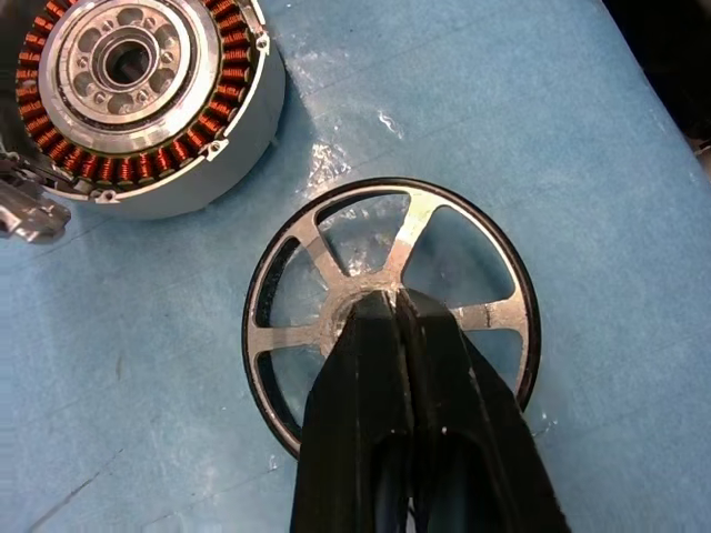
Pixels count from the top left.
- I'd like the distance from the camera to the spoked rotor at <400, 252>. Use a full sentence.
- The spoked rotor at <400, 252> lies at roughly 12.2 centimeters from the camera.
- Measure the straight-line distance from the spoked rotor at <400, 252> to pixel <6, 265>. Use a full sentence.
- As the crow flies, the spoked rotor at <400, 252> to pixel <6, 265> is 14.3 centimeters.
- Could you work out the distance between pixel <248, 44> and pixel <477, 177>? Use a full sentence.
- Pixel <477, 177> lies at a distance from pixel <248, 44> of about 8.3 centimeters.
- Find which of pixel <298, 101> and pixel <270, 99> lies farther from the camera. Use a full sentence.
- Ranking pixel <298, 101> and pixel <270, 99> by depth, the farther comes out as pixel <298, 101>.
